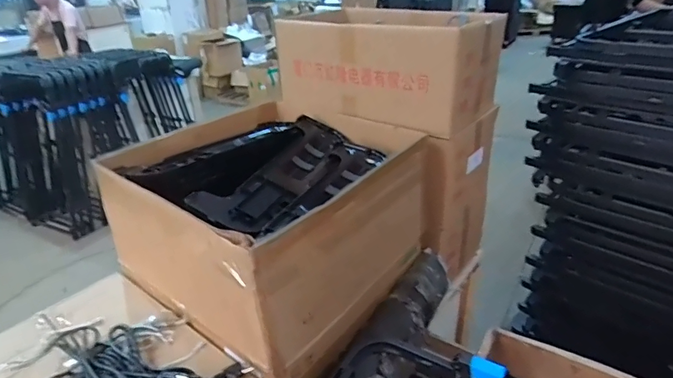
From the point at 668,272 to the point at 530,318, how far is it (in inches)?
21.47

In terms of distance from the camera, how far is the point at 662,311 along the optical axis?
1391 millimetres

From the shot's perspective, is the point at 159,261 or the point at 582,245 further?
the point at 582,245

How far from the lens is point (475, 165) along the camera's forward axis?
124.7cm

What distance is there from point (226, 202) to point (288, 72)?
52.8 centimetres

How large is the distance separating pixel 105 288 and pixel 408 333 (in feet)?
2.331

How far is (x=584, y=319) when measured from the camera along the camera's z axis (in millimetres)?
1606

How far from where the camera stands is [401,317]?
98.2 centimetres

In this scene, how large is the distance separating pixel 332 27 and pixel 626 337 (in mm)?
1416

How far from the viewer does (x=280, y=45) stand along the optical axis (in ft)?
4.139

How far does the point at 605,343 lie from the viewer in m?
1.583

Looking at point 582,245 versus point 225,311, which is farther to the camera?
point 582,245

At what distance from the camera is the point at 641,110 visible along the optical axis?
1.316m

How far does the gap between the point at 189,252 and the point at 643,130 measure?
1342 millimetres

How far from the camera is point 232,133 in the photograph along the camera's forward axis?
126.9 centimetres

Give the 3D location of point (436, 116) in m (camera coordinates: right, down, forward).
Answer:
(0.241, -0.178, 1.051)

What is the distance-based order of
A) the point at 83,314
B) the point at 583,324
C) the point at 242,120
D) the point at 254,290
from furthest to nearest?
1. the point at 583,324
2. the point at 242,120
3. the point at 83,314
4. the point at 254,290

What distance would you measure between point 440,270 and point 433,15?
779 millimetres

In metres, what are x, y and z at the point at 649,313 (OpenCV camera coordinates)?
(1.001, 0.396, 1.424)

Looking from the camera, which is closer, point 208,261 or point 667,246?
point 208,261

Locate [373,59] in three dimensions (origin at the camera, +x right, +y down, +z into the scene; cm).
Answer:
(9.3, -33.2, 109.7)

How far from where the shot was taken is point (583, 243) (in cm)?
150.2

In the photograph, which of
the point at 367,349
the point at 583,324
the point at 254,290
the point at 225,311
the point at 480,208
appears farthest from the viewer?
the point at 583,324
